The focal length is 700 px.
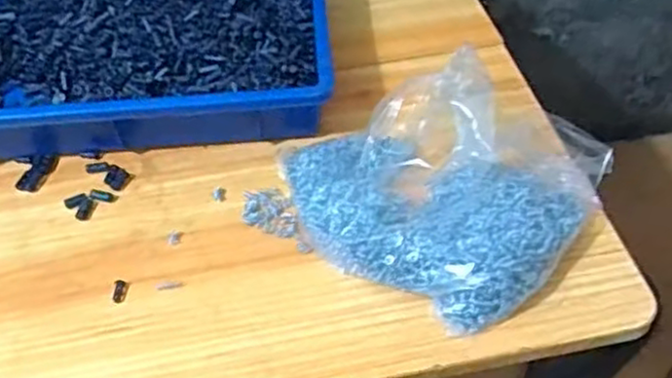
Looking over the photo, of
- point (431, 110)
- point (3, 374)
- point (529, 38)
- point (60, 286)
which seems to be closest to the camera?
point (3, 374)

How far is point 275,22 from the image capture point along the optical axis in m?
0.643

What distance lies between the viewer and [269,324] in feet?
1.587

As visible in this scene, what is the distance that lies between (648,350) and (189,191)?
77.1 centimetres

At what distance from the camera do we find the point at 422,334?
1.540 feet

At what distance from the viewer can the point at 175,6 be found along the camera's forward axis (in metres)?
0.665

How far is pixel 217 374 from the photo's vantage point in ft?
1.507

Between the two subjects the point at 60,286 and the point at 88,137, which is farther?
the point at 88,137

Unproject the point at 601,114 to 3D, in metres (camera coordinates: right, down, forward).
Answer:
(0.476, -0.134, 1.249)

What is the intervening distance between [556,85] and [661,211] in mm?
269

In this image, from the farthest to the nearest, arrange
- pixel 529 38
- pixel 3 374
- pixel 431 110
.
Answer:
pixel 529 38
pixel 431 110
pixel 3 374

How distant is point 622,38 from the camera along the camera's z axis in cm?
113.8

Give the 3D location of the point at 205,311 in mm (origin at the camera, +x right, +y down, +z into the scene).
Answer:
(-93, 87, 495)

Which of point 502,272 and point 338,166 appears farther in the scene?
point 338,166

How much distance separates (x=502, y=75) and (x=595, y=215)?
0.192m

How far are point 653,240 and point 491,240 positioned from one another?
2.240 ft

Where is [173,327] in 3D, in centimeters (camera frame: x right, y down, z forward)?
(-11.3, 9.7, 48.7)

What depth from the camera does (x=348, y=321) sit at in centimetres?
48.0

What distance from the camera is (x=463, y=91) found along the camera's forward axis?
0.518 meters

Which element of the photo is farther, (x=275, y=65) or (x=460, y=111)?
(x=275, y=65)

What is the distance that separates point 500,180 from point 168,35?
33.1 cm

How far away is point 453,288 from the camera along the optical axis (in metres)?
0.472

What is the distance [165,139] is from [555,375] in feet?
2.135
